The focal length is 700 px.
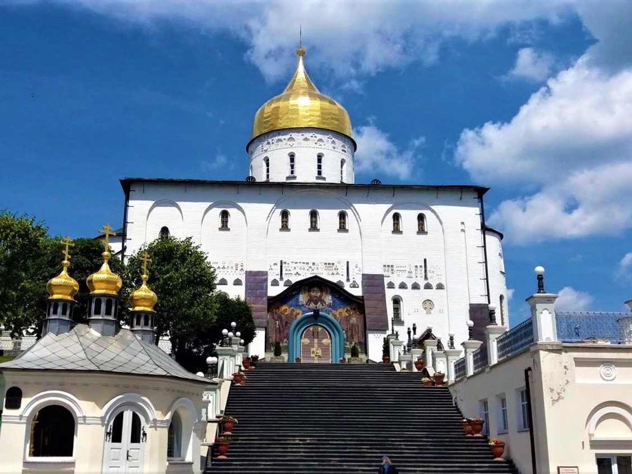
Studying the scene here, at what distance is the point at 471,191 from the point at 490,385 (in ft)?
87.6

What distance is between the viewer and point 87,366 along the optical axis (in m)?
14.9

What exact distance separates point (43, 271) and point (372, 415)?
1967 centimetres

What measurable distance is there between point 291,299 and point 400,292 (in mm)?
6983

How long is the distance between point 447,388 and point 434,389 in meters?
0.45

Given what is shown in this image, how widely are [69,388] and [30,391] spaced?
808mm

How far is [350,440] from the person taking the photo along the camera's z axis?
19.1 metres

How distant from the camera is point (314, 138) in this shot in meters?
47.7

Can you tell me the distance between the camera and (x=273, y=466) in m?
17.8

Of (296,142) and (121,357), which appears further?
(296,142)

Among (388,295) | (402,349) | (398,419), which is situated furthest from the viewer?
(388,295)

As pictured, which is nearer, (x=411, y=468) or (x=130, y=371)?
(x=130, y=371)

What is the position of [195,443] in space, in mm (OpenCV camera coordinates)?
(-2871, 4915, 16684)

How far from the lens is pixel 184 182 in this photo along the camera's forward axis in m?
43.1

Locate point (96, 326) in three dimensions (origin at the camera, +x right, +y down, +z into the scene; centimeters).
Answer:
(-552, 225, 1753)

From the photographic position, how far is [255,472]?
687 inches

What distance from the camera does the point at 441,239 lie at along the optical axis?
43.6 meters

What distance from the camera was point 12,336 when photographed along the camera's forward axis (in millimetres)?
33236

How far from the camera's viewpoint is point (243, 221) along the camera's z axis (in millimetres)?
43112

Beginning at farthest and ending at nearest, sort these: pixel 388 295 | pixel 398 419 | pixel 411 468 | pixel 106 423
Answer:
pixel 388 295 > pixel 398 419 > pixel 411 468 > pixel 106 423

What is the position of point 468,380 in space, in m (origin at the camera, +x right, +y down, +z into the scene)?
(4.65, 4.37, 21.50)

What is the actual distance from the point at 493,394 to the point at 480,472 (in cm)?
242

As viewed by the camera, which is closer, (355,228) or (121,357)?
(121,357)
